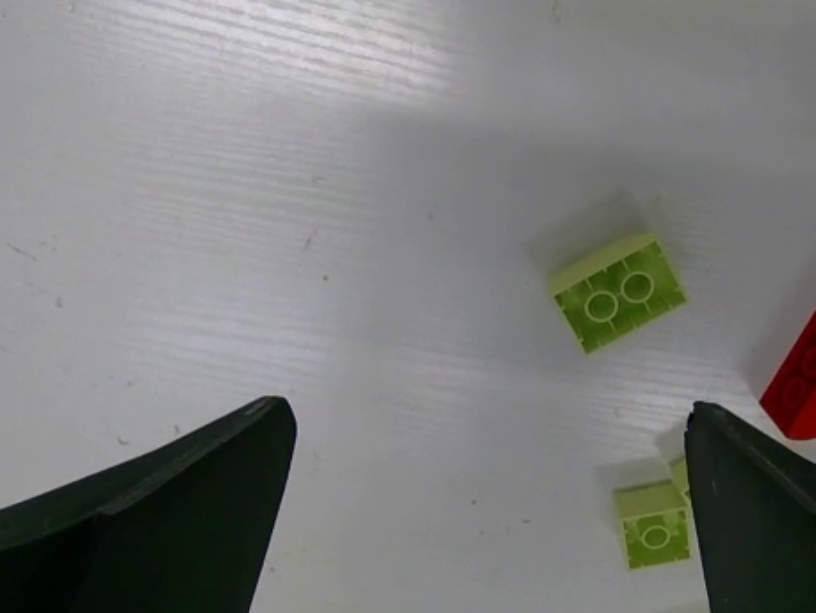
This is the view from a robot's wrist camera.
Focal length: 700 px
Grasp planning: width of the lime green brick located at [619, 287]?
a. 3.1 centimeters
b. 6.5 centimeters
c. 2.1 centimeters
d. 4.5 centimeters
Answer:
d.
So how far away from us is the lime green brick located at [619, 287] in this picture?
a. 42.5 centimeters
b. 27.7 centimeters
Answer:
b.
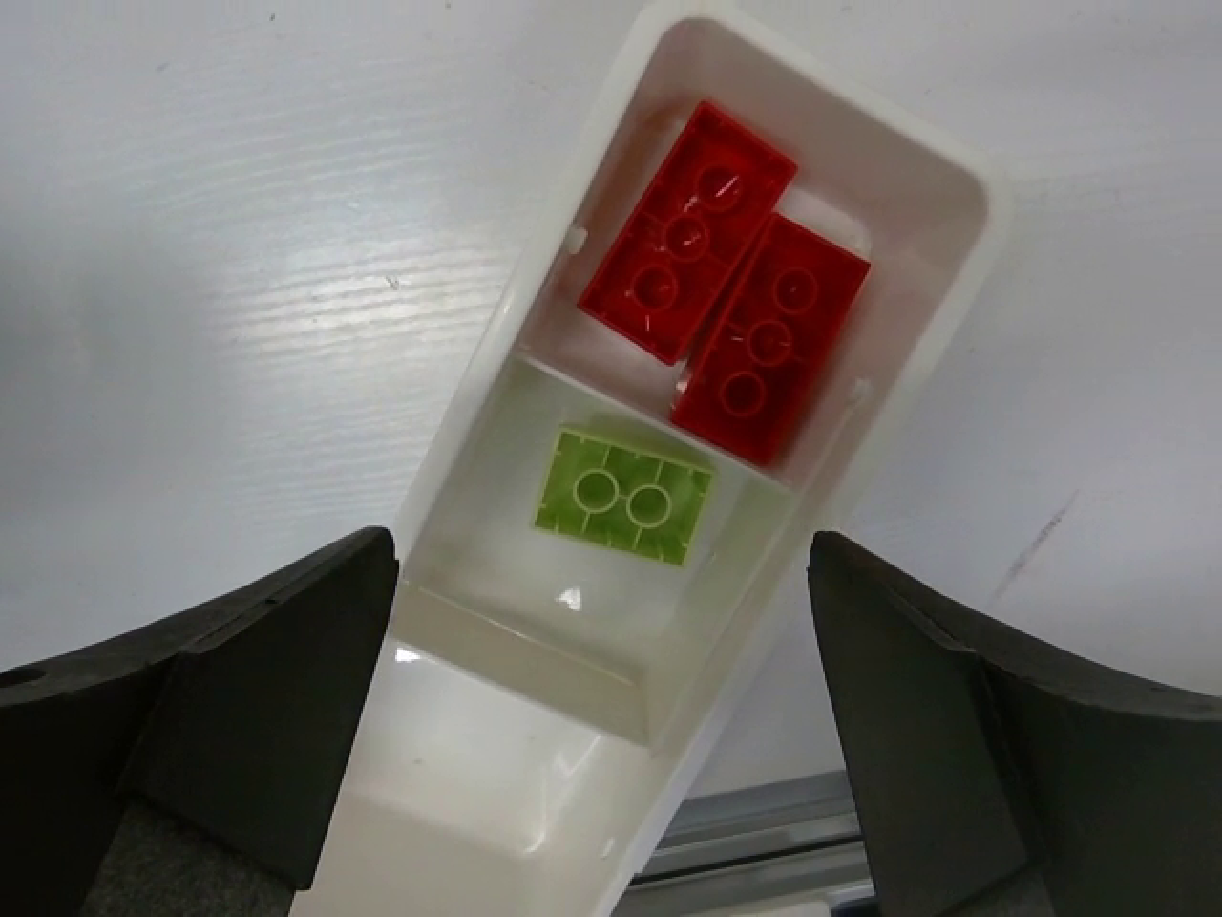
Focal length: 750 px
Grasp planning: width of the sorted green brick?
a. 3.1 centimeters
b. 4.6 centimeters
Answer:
a.
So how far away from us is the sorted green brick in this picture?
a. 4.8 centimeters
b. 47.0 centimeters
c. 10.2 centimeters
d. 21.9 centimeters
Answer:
d.
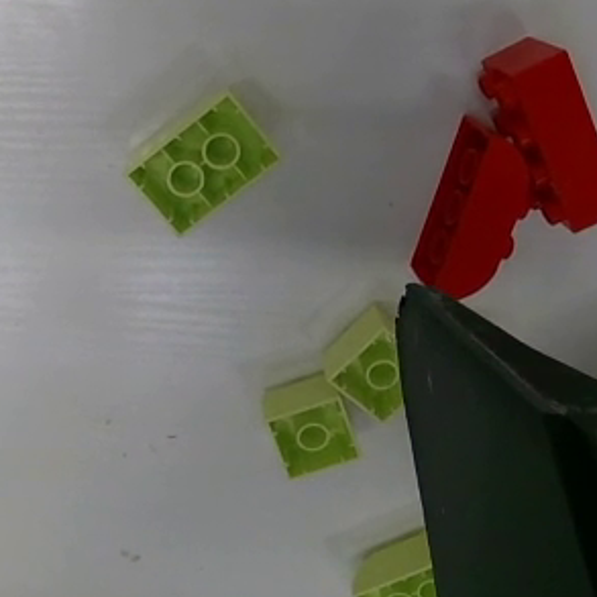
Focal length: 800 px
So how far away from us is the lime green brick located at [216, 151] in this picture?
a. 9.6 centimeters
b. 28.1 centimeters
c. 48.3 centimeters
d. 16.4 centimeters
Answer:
b.
